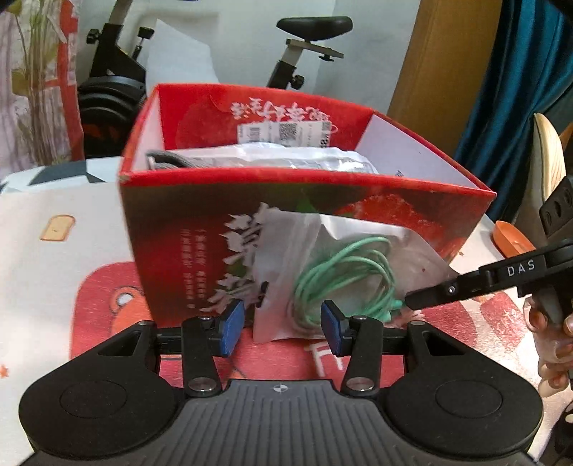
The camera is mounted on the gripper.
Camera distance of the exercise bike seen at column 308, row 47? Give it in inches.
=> Roughly 27.4 inches
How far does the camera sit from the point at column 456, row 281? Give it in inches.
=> Roughly 6.3 inches
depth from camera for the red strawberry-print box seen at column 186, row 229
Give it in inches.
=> Roughly 4.5 inches
